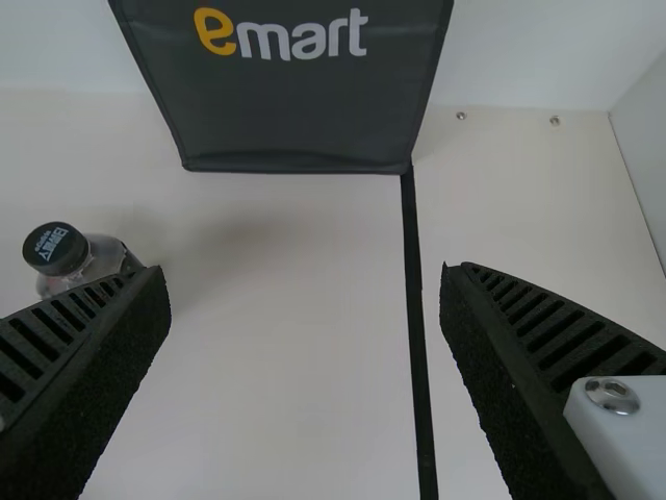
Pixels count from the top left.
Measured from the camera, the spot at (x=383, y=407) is 0.414 m away.
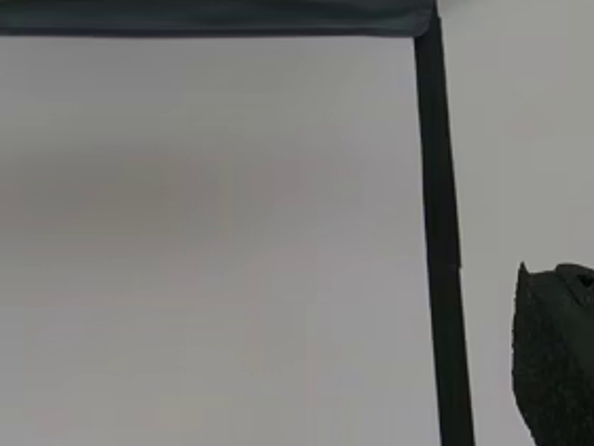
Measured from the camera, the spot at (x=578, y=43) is 0.545 m away.
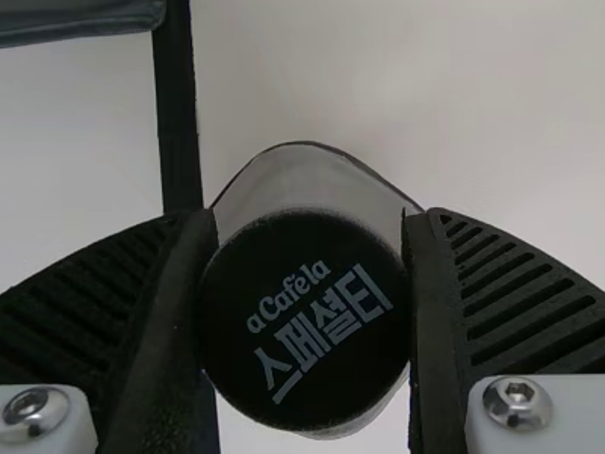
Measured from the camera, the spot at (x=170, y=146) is 0.288 m away.
